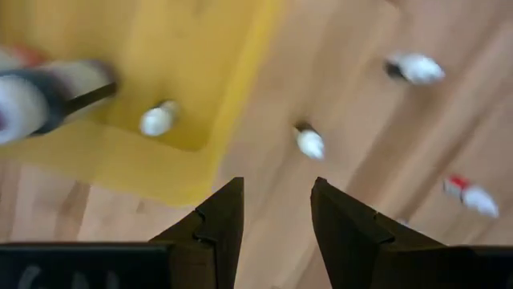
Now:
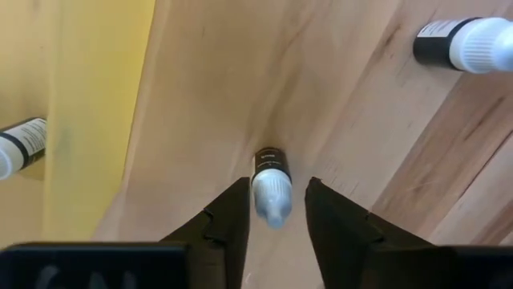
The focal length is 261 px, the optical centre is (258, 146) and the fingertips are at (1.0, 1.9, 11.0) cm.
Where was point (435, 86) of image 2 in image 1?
[396, 89]
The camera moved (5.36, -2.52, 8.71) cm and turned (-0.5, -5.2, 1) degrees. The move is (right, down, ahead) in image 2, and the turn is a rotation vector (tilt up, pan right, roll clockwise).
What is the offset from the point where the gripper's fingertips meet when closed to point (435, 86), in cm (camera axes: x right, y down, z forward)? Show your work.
Same point in image 1: (396, 89)
Lens distortion: small
Without the rotation = (396, 89) rotated by (0.5, 5.2, -1) degrees = (427, 81)
Parallax in x = 427 − 435 = -8 px, too small to triangulate
Depth by eye ≈ 12.3 cm
Right of the camera ≈ 8.5 cm
Down from the camera ≈ -2.9 cm
Offset = (right, down, depth) − fingertips = (8.5, -2.9, 12.3) − (1.0, 1.9, 11.0) = (7.5, -4.8, 1.3) cm
Would the fingertips close on that exact spot? no
